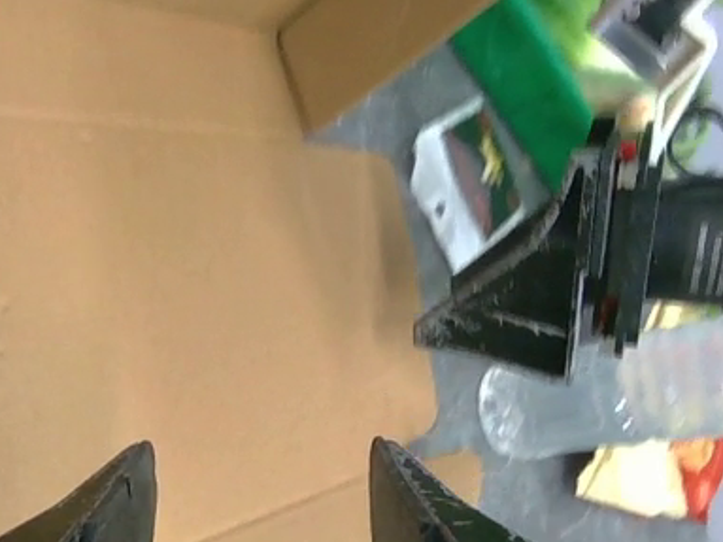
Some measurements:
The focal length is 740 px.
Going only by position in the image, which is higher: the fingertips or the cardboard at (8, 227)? the cardboard at (8, 227)
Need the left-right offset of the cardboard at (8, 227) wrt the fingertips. left by 9.4 cm
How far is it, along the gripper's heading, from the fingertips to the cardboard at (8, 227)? 13.5 cm
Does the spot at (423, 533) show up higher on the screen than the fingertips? no
